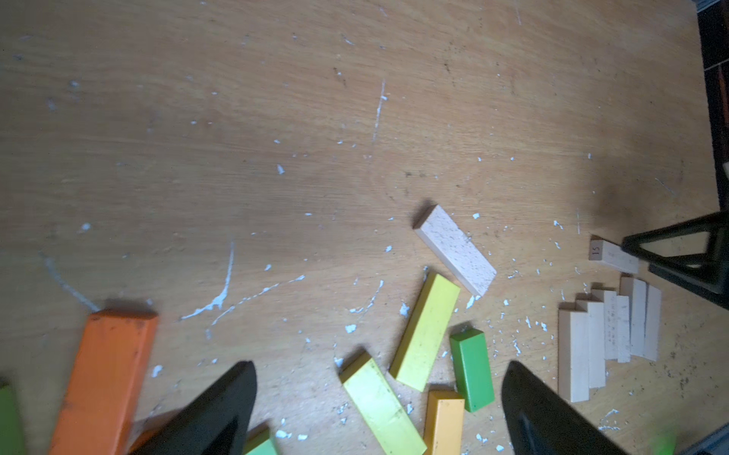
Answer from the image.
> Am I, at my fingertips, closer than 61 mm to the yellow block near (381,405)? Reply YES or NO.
NO
